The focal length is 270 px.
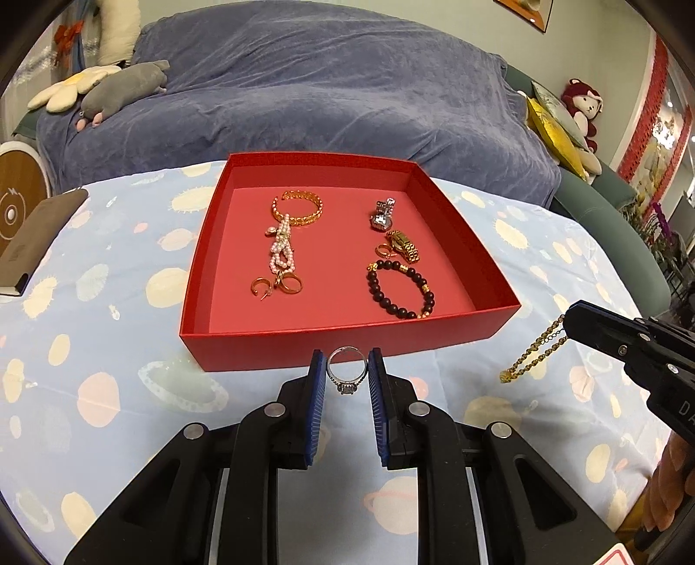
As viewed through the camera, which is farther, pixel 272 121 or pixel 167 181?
pixel 272 121

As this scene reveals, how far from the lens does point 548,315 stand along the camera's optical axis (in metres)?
0.257

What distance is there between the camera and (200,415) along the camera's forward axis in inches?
5.53

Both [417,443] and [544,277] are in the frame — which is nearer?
[417,443]

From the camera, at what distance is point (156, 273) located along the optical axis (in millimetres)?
201

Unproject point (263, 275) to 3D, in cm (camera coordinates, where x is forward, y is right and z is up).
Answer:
(22.1, -7.3, 1.4)

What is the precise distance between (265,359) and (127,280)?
0.547 ft

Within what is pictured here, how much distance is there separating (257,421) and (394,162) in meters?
0.334

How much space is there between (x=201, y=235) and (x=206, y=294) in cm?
4.4

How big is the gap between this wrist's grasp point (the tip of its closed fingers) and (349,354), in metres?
0.048

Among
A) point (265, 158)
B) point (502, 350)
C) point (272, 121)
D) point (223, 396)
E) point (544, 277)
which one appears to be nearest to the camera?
point (223, 396)

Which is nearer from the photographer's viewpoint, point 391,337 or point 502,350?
point 391,337

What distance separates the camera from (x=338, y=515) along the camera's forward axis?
11.8cm

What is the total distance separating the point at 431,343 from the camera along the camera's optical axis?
7.64 inches

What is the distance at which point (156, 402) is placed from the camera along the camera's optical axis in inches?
5.36

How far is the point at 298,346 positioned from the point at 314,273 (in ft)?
0.307

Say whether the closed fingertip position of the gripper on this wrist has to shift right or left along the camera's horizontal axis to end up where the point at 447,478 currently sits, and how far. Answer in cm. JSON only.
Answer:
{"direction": "right", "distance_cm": 2.4}

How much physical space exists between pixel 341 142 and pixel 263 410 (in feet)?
2.608

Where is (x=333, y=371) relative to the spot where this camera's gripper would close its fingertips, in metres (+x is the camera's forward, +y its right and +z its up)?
(0.049, -0.010, -0.019)

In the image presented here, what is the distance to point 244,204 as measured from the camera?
0.918ft

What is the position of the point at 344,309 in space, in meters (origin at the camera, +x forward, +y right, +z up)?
(0.215, -0.004, -0.014)

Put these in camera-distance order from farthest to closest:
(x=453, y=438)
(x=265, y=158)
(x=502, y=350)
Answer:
1. (x=265, y=158)
2. (x=502, y=350)
3. (x=453, y=438)

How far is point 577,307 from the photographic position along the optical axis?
0.331ft

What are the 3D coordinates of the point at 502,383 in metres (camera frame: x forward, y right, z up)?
(0.192, 0.130, -0.077)

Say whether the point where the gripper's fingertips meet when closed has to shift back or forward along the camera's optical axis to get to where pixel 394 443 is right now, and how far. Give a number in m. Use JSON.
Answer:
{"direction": "back", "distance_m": 0.062}

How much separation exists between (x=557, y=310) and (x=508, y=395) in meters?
0.164

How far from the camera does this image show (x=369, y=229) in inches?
11.34
